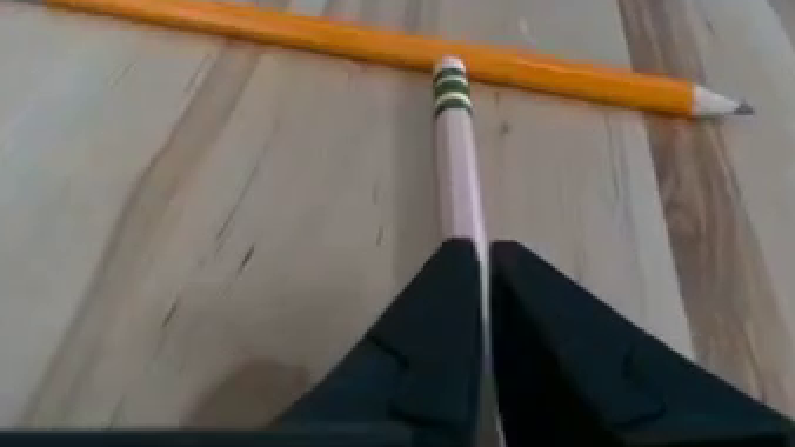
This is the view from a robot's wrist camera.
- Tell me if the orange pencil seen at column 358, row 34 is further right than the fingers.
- no
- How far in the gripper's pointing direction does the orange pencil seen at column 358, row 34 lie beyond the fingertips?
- 0.105 meters
